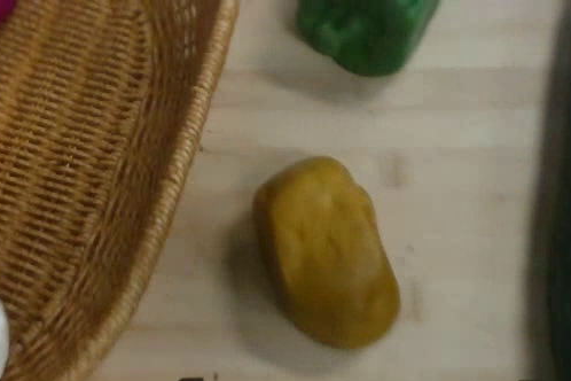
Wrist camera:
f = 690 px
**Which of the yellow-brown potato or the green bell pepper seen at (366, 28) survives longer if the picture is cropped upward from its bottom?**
the green bell pepper

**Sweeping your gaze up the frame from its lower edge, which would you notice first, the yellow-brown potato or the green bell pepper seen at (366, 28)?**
the yellow-brown potato

